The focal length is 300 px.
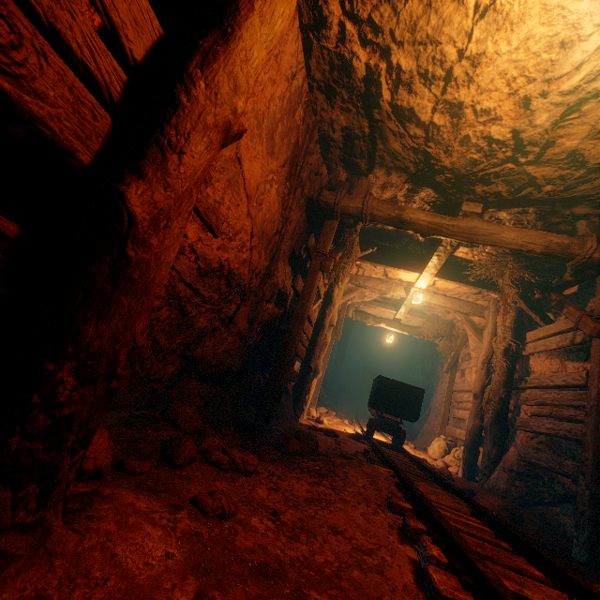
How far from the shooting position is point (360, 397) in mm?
15500

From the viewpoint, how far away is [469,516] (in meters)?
2.77

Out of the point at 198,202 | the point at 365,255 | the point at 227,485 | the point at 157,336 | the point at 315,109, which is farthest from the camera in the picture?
the point at 365,255

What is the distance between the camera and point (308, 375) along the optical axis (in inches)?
277

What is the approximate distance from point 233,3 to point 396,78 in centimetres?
280

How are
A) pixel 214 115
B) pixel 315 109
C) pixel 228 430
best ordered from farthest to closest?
pixel 315 109 → pixel 228 430 → pixel 214 115

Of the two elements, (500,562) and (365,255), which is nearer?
(500,562)

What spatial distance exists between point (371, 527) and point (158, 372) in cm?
220

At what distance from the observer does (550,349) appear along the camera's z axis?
5520 mm

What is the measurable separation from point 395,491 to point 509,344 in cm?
543

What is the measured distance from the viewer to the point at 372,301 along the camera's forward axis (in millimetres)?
10773

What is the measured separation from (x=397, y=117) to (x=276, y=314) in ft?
11.1

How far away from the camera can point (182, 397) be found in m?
3.15

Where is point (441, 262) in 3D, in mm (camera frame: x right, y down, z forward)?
(2945, -773, 6262)

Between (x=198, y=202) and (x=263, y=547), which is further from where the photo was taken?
(x=198, y=202)

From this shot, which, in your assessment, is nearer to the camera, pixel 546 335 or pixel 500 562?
pixel 500 562

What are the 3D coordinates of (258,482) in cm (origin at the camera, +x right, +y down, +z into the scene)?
(-31, 136, 223)

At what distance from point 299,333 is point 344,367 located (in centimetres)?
1584

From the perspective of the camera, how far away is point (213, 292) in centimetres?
323

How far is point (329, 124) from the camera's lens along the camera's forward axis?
14.9 ft

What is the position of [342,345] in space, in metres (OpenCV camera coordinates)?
(2.45, 2.62, 17.27)

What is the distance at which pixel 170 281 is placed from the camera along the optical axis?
263cm

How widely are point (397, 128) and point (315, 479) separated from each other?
4.39 m
